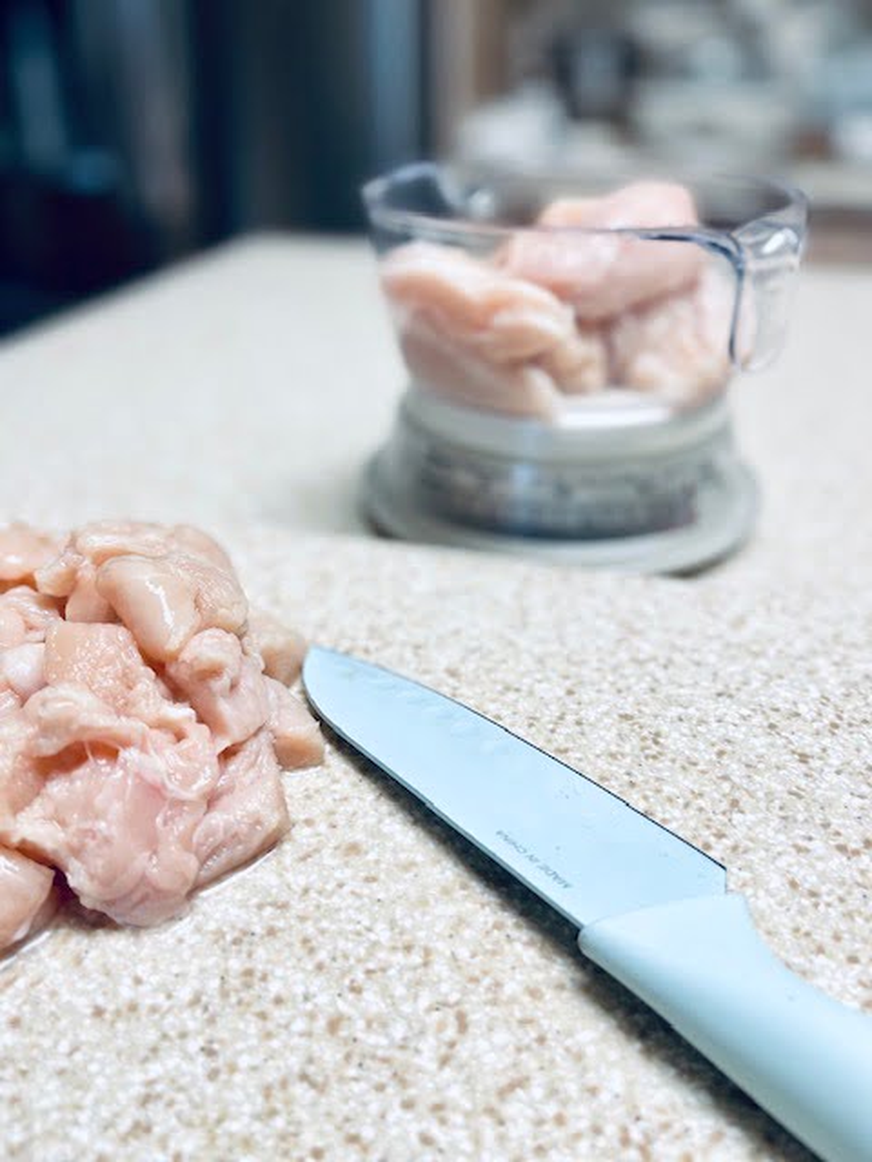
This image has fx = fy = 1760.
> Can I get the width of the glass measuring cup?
16.9 cm
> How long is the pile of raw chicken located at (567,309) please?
11.2 cm
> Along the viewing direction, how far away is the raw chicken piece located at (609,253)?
57.4 cm
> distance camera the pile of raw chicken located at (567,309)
58.0 cm
